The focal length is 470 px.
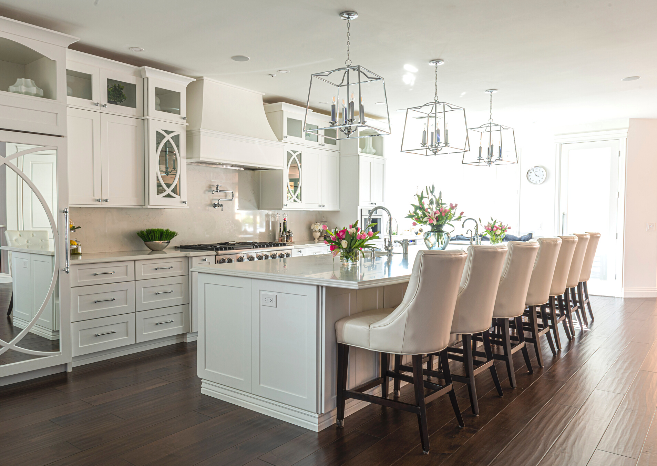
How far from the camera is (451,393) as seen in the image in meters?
2.70

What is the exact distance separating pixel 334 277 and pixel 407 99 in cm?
389

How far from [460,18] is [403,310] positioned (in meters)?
2.29

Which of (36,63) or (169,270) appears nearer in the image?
(36,63)

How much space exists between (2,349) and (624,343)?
5263 millimetres

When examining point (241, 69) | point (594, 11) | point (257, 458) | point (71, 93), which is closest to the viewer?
point (257, 458)

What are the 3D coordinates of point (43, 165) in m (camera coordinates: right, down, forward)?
(-2.10, -0.49, 3.47)

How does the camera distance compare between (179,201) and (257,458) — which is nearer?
(257,458)

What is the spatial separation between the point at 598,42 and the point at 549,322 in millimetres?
3233

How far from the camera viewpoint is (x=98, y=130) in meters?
4.12

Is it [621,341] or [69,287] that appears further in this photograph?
[621,341]

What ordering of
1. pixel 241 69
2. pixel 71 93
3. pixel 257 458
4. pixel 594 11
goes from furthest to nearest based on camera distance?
pixel 241 69 > pixel 71 93 > pixel 594 11 > pixel 257 458

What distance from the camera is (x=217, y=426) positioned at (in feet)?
8.85

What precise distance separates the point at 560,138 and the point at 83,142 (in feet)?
22.8

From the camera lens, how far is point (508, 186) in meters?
8.59

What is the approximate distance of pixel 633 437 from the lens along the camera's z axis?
259 cm

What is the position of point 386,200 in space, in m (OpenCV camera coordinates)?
(0.90, -0.50, 7.32)

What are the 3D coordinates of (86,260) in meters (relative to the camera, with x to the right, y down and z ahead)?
(-1.94, 0.22, 3.80)

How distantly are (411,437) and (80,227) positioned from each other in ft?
11.2

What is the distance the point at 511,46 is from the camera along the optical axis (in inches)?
158

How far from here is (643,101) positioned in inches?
237

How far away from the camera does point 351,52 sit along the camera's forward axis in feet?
13.8

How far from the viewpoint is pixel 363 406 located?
2.99 meters
